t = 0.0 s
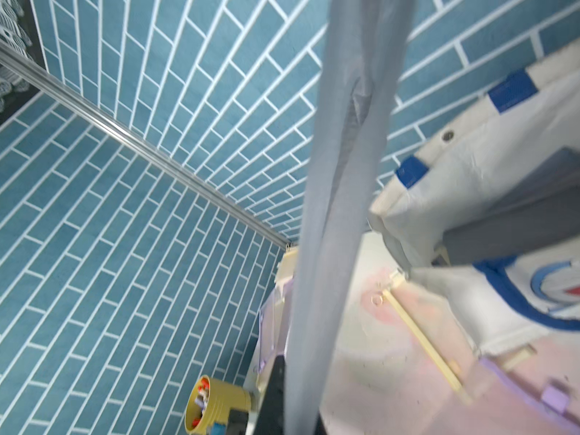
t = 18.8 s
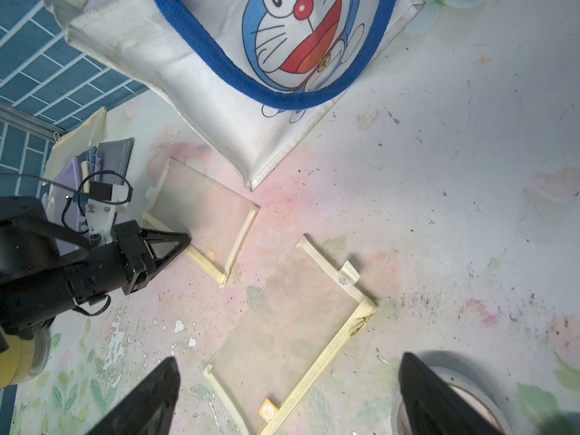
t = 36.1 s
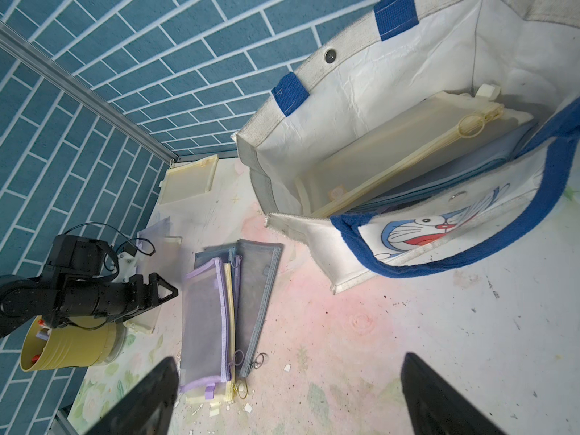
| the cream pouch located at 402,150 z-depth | 307 millimeters. |
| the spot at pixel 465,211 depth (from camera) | 216 millimeters. |
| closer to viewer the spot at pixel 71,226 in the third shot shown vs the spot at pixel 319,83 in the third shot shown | The spot at pixel 319,83 in the third shot shown. |
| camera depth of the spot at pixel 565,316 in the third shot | 290 millimeters. |
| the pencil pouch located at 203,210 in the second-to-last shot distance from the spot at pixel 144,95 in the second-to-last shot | 329 millimeters. |
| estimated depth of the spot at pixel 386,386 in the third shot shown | 334 millimeters. |
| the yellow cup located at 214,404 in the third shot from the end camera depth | 577 millimeters. |
